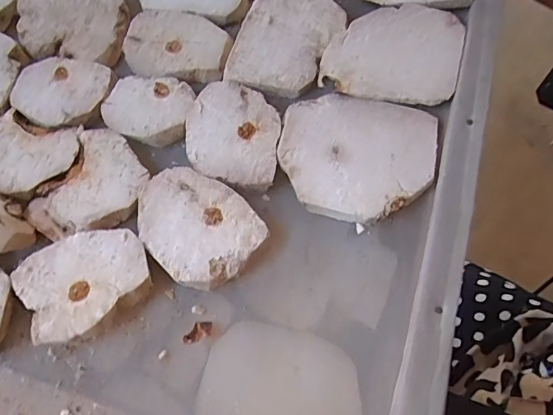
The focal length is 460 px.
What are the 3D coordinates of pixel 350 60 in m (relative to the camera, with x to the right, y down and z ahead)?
(0.049, -0.098, 0.313)

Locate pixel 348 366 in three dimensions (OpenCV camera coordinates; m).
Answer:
(0.044, 0.099, 0.291)

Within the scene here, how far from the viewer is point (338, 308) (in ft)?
1.002

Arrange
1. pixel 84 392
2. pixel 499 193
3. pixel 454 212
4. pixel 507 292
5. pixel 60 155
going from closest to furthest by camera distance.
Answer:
1. pixel 84 392
2. pixel 454 212
3. pixel 60 155
4. pixel 507 292
5. pixel 499 193

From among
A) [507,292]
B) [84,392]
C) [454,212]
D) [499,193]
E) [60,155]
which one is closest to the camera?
[84,392]

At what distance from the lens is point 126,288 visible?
0.846ft

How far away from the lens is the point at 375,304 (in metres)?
0.302

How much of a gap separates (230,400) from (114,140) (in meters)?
0.182

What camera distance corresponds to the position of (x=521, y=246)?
2.381 ft

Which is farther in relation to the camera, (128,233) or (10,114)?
(10,114)

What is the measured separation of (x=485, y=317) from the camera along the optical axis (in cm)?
50.2

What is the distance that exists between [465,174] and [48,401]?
0.267m

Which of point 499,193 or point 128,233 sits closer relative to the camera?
point 128,233

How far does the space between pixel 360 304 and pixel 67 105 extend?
24.2 centimetres

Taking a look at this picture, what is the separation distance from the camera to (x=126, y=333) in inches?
10.21

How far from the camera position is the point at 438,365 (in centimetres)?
24.1

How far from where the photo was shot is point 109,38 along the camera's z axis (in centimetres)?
34.2

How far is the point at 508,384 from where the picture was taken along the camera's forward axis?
40.2cm

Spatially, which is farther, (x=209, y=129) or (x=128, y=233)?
(x=209, y=129)

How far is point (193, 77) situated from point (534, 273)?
0.622 m

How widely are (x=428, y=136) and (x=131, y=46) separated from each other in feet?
0.720

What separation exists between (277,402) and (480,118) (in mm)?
213

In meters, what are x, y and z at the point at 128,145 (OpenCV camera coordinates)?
(-0.100, -0.042, 0.304)
